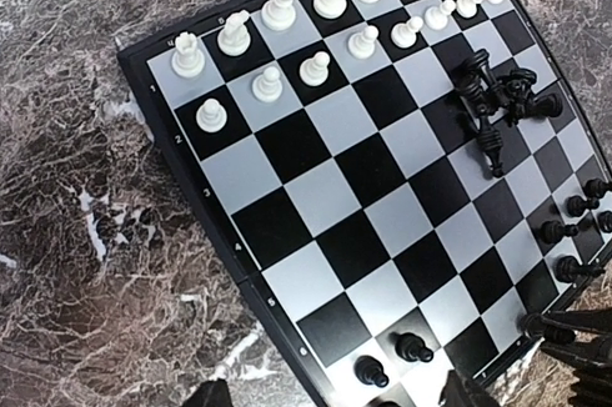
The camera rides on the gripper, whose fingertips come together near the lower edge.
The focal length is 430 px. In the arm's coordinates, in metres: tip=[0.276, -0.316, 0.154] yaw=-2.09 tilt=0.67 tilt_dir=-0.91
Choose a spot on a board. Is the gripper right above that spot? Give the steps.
Board: at (356, 215)
Going straight down, the gripper lands at: (267, 324)
Gap right in the picture ≈ 0.049 m
Gap up in the picture ≈ 0.057 m
Picture right, in the arm's axes = (cos(yaw), sin(yaw)) = (cos(-2.09), sin(-2.09)) = (-0.496, -0.868)
Picture up, in the arm's axes = (-sin(yaw), cos(yaw)) = (0.868, -0.496)
Move = gap right × picture right + gap up × picture up = 0.049 × (-0.496, -0.868) + 0.057 × (0.868, -0.496) = (0.025, -0.071) m
Target = tip + move = (0.276, -0.316) + (0.025, -0.071) = (0.301, -0.387) m
Distance to move = √(0.025² + (-0.071)²) = 0.075 m
Lined up (within 0.02 m)? 0.075 ≥ 0.02, so no
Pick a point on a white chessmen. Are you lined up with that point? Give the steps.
White chessmen: at (279, 14)
Going straight down, the gripper lands at: (267, 324)
Gap right in the picture ≈ 0.003 m
Gap up in the picture ≈ 0.165 m
Picture right, in the arm's axes = (cos(yaw), sin(yaw)) = (cos(-2.09), sin(-2.09)) = (-0.496, -0.868)
Picture up, in the arm's axes = (-sin(yaw), cos(yaw)) = (0.868, -0.496)
Move = gap right × picture right + gap up × picture up = 0.003 × (-0.496, -0.868) + 0.165 × (0.868, -0.496) = (0.142, -0.084) m
Target = tip + move = (0.276, -0.316) + (0.142, -0.084) = (0.418, -0.400) m
Distance to move = √(0.142² + (-0.084)²) = 0.165 m
Lined up (within 0.02 m)? 0.165 ≥ 0.02, so no
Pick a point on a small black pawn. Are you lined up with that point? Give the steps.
Small black pawn: at (578, 205)
Going straight down, the gripper lands at: (267, 324)
Gap right in the picture ≈ 0.215 m
Gap up in the picture ≈ 0.061 m
Picture right, in the arm's axes = (cos(yaw), sin(yaw)) = (cos(-2.09), sin(-2.09)) = (-0.496, -0.868)
Picture up, in the arm's axes = (-sin(yaw), cos(yaw)) = (0.868, -0.496)
Move = gap right × picture right + gap up × picture up = 0.215 × (-0.496, -0.868) + 0.061 × (0.868, -0.496) = (-0.054, -0.217) m
Target = tip + move = (0.276, -0.316) + (-0.054, -0.217) = (0.222, -0.533) m
Distance to move = √((-0.054)² + (-0.217)²) = 0.224 m
Lined up (within 0.02 m)? 0.224 ≥ 0.02, so no
